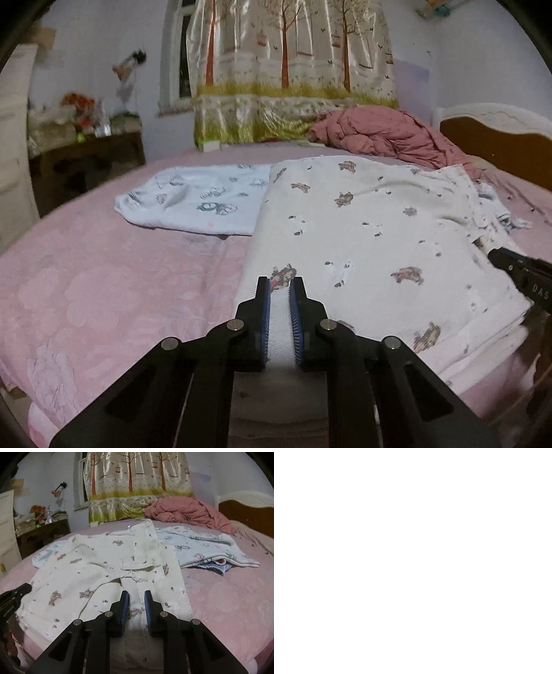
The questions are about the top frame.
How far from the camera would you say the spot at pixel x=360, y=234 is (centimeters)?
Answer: 14.7 centimeters.
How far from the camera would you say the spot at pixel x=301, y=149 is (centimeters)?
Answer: 97.2 centimeters.
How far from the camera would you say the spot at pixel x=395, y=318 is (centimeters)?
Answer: 8.9 centimeters.
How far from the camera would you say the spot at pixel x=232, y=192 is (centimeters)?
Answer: 32.3 centimeters.
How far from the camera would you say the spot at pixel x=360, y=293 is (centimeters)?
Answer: 10.7 centimeters.
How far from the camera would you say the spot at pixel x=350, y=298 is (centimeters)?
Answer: 10.5 centimeters.
